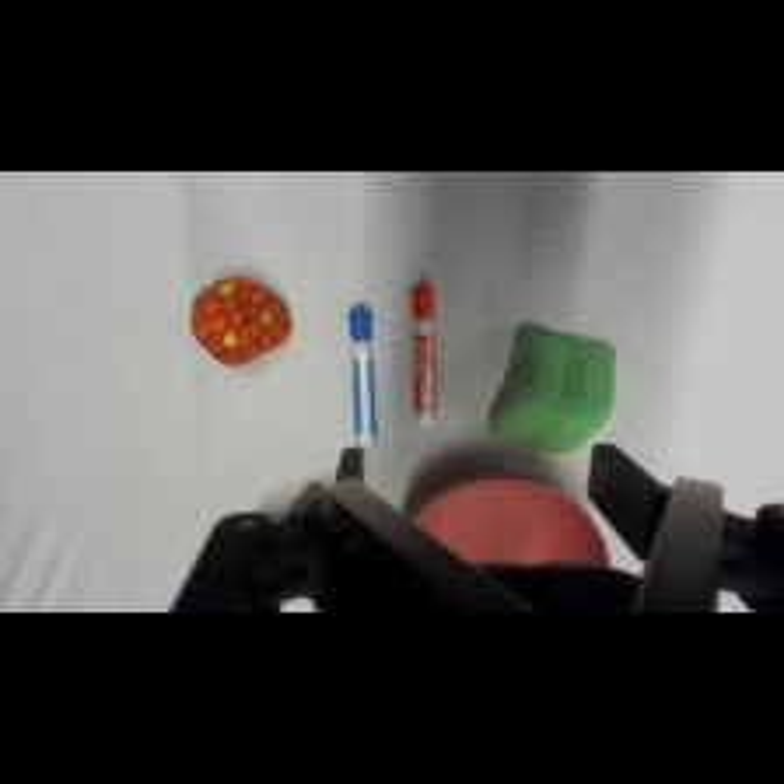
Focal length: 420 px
### With image x growing to the right, if the target is the ball and the gripper is at the block at pixel (554, 386), is the error (target x minus gripper x) positive or negative?
negative

### Hauling the block at pixel (554, 386) over to the ball, which side of the block at pixel (554, 386) is the leading side, left or right?
left

